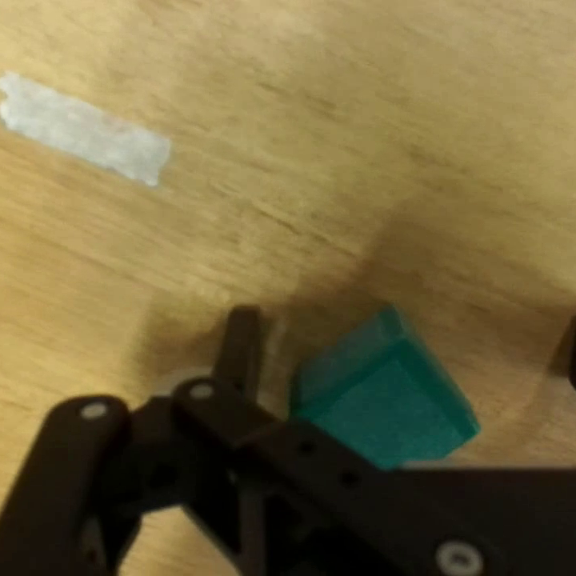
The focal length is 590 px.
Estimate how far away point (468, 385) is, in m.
0.162
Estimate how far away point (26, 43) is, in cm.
13.5
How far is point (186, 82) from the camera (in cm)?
13.8
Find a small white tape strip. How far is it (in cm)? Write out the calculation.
Pixel: (50, 117)
Endpoints: (6, 99), (163, 163)
Span in the image = √((163 - 6)² + (163 - 99)²) = 170 px
Actual span ≈ 3.9 cm
Depth = focal length × actual span / span in the image = 590 × 3.9 / 170 = 13.5 cm
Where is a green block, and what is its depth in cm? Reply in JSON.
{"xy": [377, 393], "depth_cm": 13.6}
